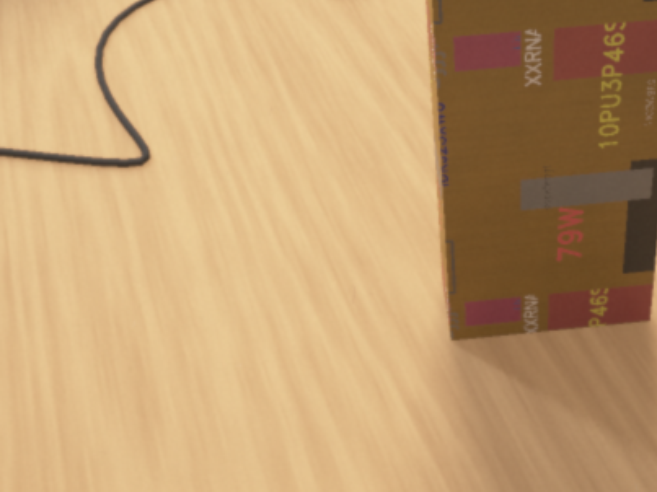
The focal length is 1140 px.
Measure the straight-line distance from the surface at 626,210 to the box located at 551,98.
59 mm
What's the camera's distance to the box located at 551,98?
378 mm
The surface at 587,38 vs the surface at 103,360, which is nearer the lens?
The surface at 587,38
